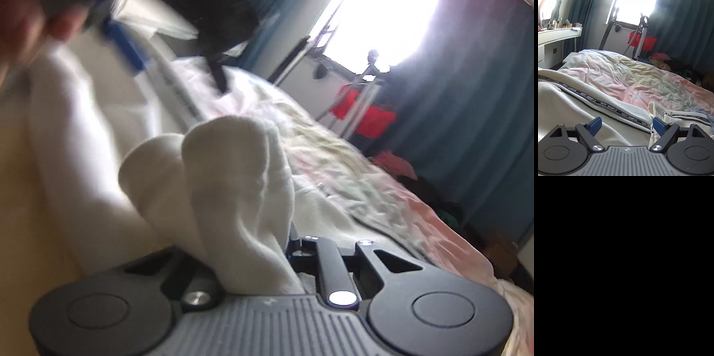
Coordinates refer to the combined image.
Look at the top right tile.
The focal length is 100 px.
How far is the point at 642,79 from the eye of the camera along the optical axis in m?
0.504

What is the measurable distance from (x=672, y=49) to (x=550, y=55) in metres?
2.100

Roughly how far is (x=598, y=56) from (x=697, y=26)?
174.3cm

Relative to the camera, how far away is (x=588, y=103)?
0.221 metres

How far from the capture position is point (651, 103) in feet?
1.030

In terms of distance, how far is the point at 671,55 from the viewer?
1538 millimetres

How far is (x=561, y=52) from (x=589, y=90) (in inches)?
76.99

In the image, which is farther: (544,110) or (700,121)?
(700,121)

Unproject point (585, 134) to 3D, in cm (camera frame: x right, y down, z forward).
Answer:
(-3.5, 3.9, 7.4)

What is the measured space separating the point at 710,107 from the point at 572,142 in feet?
2.577

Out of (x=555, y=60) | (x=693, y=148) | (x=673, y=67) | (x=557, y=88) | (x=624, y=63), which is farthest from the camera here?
(x=555, y=60)

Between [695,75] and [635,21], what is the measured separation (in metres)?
1.350

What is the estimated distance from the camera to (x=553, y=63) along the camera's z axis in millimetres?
1504

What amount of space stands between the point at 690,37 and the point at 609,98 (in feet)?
5.820

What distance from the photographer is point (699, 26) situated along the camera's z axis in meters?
1.142

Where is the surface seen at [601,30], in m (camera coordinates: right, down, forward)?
(-0.444, -1.027, 1.572)

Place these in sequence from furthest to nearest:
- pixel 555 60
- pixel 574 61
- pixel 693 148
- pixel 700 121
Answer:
pixel 555 60 > pixel 574 61 > pixel 700 121 > pixel 693 148

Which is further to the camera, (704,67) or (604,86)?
(704,67)

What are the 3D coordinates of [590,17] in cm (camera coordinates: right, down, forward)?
(-61.9, -124.3, 136.8)

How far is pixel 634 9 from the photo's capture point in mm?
1389

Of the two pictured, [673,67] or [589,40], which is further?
[589,40]

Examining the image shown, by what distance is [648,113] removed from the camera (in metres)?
0.289

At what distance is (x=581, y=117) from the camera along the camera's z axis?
0.181 m
